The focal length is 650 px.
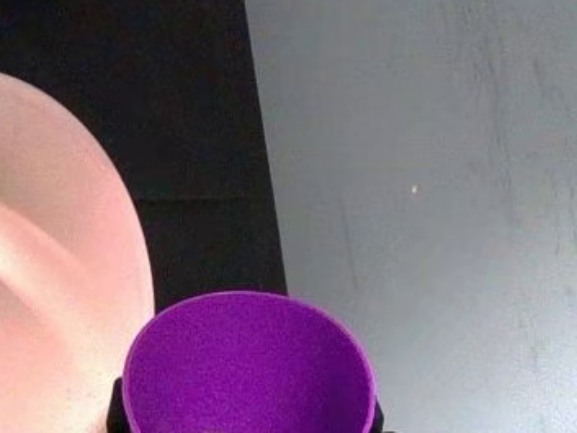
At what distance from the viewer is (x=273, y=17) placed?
2.741ft

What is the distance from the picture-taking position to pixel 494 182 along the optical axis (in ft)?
2.418

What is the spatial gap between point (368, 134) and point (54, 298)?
0.597 metres

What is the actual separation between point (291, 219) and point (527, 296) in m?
0.279

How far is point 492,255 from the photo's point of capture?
29.15 inches

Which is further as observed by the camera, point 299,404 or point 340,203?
point 340,203

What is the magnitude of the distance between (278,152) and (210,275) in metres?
0.443

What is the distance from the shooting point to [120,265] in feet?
0.766

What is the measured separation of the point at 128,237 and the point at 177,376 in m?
0.082

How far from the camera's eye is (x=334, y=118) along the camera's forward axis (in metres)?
0.806

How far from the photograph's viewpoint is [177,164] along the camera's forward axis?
1.307ft

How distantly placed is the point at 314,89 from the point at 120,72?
479mm

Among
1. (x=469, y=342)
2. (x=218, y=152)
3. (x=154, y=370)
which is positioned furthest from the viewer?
(x=469, y=342)

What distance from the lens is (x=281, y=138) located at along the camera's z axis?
2.747 feet

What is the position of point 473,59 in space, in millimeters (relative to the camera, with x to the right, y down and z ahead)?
(204, -176, 740)

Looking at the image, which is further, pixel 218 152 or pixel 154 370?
pixel 218 152

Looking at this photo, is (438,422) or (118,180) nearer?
(118,180)

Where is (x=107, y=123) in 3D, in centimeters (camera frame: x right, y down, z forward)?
(-10.0, -5.1, 34.3)

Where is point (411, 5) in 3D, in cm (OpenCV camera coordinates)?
(14.3, -24.8, 76.4)

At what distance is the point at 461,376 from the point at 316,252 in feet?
0.699

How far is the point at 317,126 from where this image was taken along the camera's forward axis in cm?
81.6

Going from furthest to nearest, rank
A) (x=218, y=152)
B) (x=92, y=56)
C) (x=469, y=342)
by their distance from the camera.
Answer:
1. (x=469, y=342)
2. (x=218, y=152)
3. (x=92, y=56)

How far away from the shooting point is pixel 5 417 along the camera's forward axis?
22.0 centimetres
